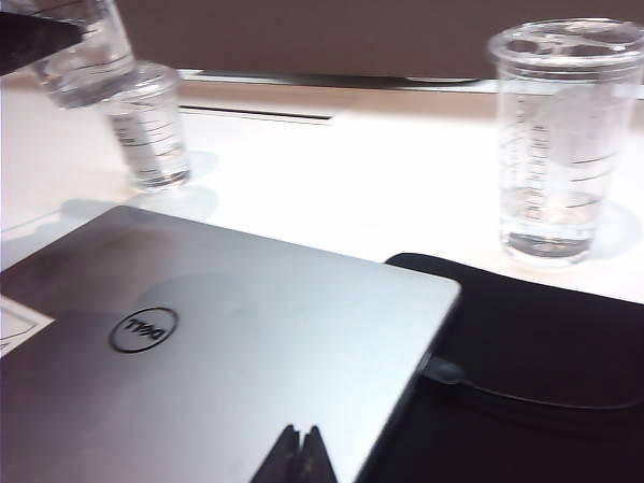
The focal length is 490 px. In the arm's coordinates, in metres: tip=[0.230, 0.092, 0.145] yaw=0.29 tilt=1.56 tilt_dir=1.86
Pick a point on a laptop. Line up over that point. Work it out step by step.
Laptop: pixel (216, 356)
Spot straight below the gripper: below the picture
Offset right in the picture ≈ -0.076 m
Offset up in the picture ≈ 0.138 m
Picture right, in the arm's axes = (cos(yaw), sin(yaw)) = (cos(0.29), sin(0.29)) = (0.958, 0.286)
Picture up, in the arm's axes = (-sin(yaw), cos(yaw)) = (-0.286, 0.958)
Move = offset right · picture right + offset up · picture up = -0.076 · (0.958, 0.286) + 0.138 · (-0.286, 0.958) = (-0.112, 0.110) m
New position = tip + move = (0.230, 0.092) + (-0.112, 0.110) = (0.118, 0.202) m
Distance to move = √((-0.112)² + 0.110²) = 0.157 m
Lined up before moving (within 0.02 m)? 0.157 ≥ 0.02, so no
